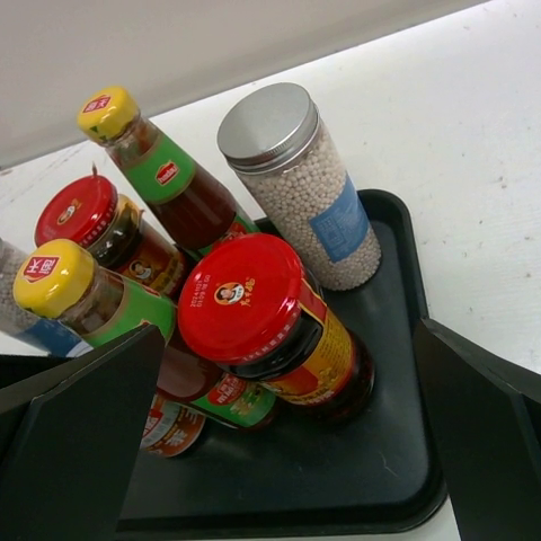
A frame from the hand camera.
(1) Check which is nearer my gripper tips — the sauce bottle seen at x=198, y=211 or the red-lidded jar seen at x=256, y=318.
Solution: red-lidded jar
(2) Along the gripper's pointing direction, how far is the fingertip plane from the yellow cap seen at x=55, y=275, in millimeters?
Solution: 31
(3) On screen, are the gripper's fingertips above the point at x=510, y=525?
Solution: yes
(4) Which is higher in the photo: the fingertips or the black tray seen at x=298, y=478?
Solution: the fingertips
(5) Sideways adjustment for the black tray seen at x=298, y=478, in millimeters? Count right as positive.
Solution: +3
